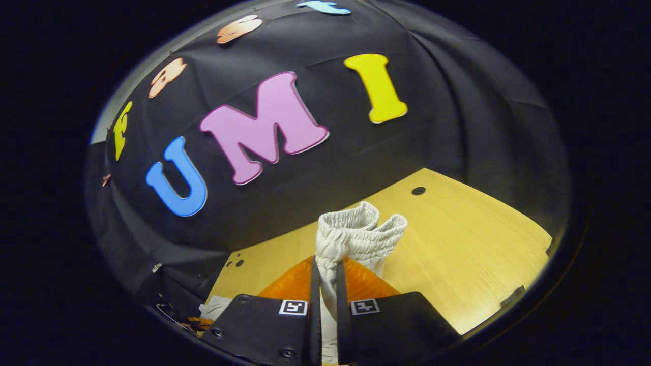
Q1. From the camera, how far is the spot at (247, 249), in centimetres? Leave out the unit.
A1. 71.2

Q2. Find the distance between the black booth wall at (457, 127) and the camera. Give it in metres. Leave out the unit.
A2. 0.509

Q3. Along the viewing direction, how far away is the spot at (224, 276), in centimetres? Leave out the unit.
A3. 55.5

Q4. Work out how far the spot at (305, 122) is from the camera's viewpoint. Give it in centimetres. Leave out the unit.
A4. 44.8

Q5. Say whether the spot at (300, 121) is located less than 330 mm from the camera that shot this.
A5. Nope.

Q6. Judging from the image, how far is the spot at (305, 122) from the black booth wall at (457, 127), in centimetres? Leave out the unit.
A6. 66.8

